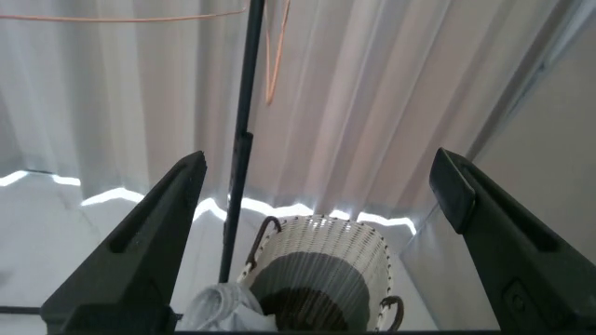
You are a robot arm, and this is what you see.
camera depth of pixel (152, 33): 101 centimetres
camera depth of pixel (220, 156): 128 centimetres
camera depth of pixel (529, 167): 94 centimetres
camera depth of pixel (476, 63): 112 centimetres
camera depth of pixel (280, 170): 136 centimetres
